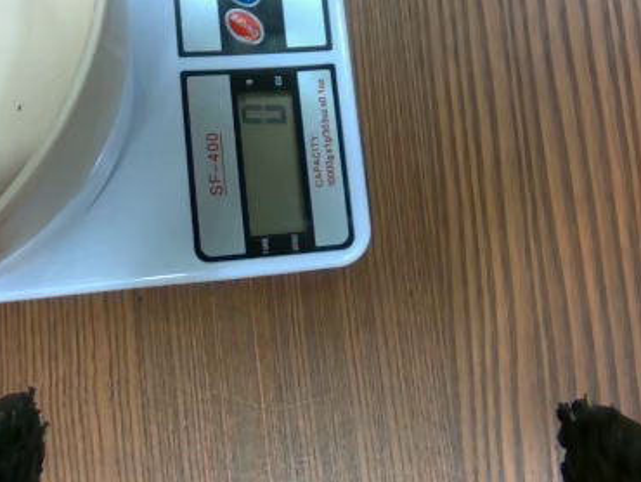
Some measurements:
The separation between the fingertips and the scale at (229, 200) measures 11.6 centimeters.
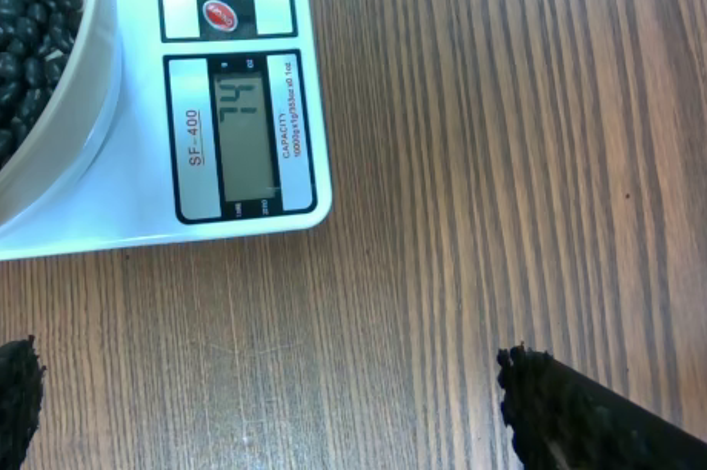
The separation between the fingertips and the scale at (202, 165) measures 11.7 centimeters.
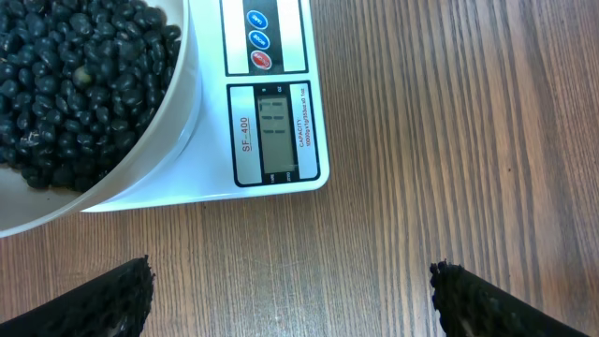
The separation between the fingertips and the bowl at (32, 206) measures 14.9 centimeters.
